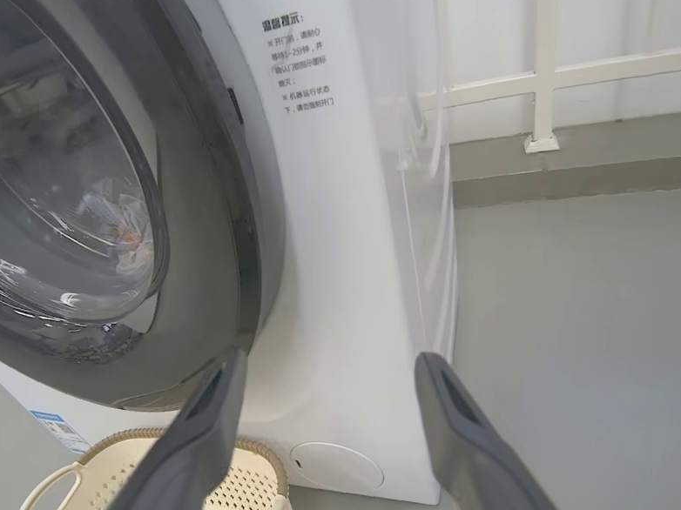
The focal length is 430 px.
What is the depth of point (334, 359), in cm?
33.8
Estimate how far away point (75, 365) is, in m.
0.41
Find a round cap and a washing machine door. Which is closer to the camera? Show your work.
Round cap: at (335, 466), depth ≈ 43.2 cm
Washing machine door: at (195, 243), depth ≈ 25.2 cm
Comparison: 25.2 < 43.2
Answer: washing machine door
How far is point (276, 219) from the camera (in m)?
0.26
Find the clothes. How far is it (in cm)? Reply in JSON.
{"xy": [123, 224], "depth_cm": 40.3}
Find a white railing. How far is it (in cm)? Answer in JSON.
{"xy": [543, 69], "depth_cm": 81.5}
